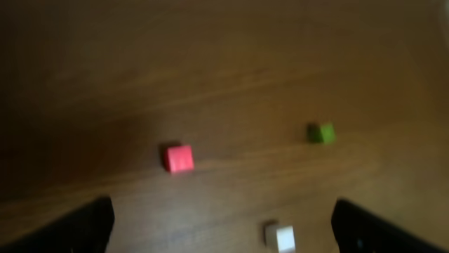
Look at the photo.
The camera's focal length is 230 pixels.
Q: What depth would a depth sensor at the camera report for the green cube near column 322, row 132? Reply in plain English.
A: The distance from the camera to the green cube near column 322, row 132 is 0.345 meters.
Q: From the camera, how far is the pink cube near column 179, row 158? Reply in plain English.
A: The z-distance from the camera to the pink cube near column 179, row 158 is 0.249 meters.
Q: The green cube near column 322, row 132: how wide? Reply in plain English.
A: The green cube near column 322, row 132 has a width of 0.043 meters.
